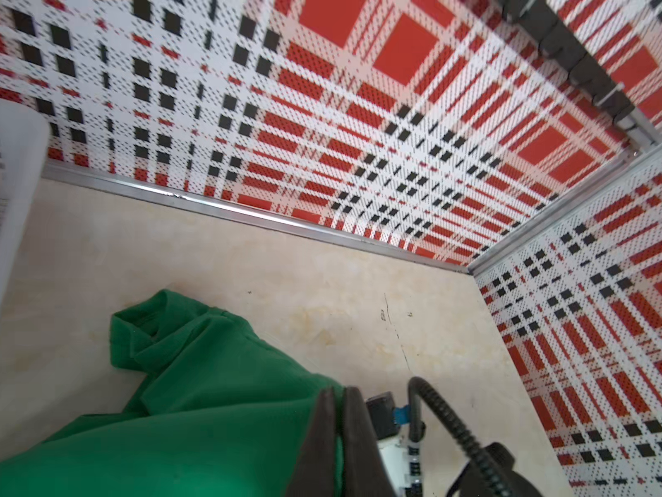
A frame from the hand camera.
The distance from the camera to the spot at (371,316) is 54.3 cm.
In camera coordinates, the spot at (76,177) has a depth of 43.0 cm.
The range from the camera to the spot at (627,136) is 52.0 cm.
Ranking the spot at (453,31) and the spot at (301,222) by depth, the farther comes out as the spot at (301,222).
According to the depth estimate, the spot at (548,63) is 41.9 cm from the camera.
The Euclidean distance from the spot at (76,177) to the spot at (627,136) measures 96.8 cm.
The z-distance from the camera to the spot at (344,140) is 49.6 cm.
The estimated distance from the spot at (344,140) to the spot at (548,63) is 33.3 cm.
